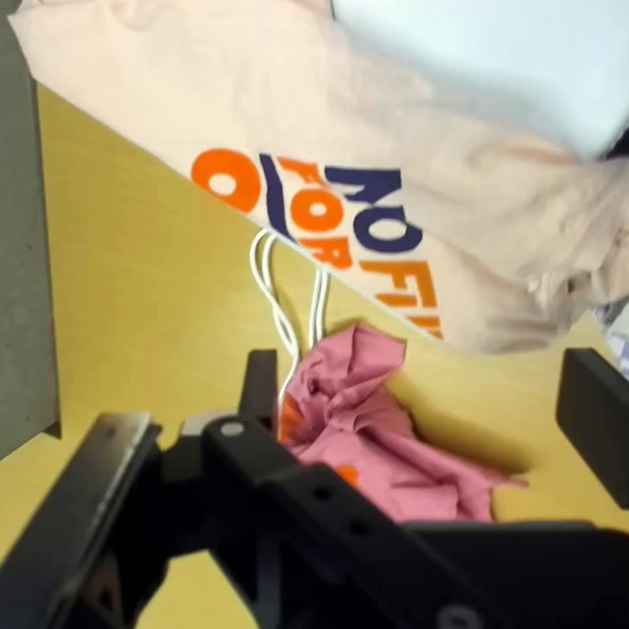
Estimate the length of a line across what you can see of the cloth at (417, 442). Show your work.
Real size ≈ 20.7 cm
Opposite edges: (298, 367), (490, 489)
Size in pixels = sqrt((490 - 298)^2 + (489 - 367)^2) = 227 px
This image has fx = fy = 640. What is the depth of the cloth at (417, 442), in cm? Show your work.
Distance = focal length * real size / size in pixels = 640 * 20.7 / 227 = 58.4 cm
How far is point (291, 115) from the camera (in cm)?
37.6
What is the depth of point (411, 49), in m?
0.349
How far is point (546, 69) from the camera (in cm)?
32.2
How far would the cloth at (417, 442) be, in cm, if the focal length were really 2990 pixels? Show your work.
Distance = focal length * real size / size in pixels = 2990 * 20.7 / 227 = 272.7 cm
